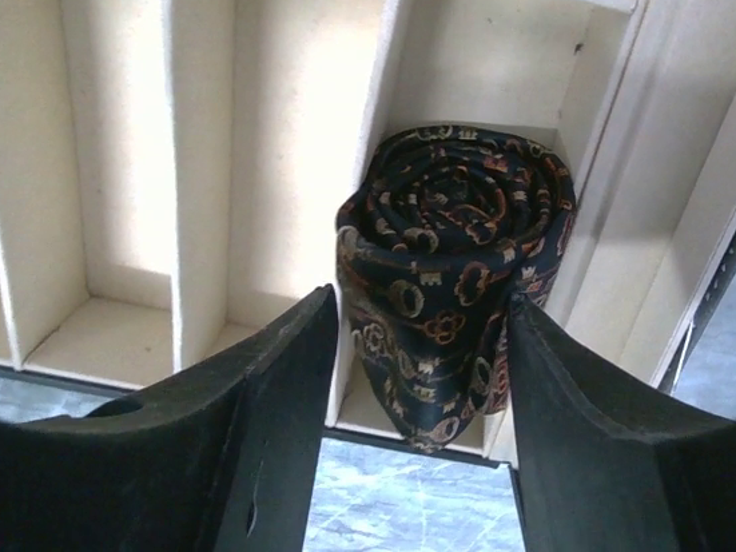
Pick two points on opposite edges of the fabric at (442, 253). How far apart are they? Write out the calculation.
True size ≈ 9.0 cm
Opposite edges: (384, 408), (490, 131)
Apparent size = sqrt((490 - 384)^2 + (408 - 131)^2) = 297 px
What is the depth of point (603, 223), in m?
0.166
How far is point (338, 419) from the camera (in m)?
0.217
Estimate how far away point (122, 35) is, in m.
0.194
